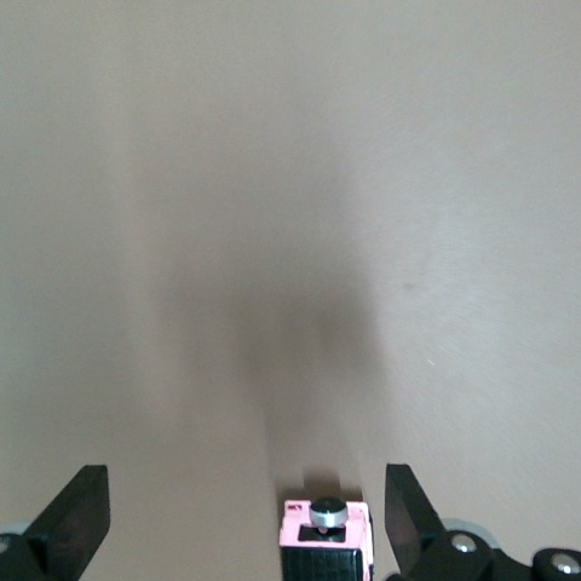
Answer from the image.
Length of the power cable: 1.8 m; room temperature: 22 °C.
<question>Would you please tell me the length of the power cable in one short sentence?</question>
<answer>The power cable is 1.8 m long.</answer>
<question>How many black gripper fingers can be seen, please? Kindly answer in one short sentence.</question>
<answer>There are two black gripper fingers.</answer>
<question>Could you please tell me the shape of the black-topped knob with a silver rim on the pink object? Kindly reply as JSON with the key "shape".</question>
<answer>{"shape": "round"}</answer>
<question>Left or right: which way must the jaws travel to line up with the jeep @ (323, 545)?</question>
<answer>right</answer>
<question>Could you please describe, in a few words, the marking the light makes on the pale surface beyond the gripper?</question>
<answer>A soft, blurry dark shadow</answer>
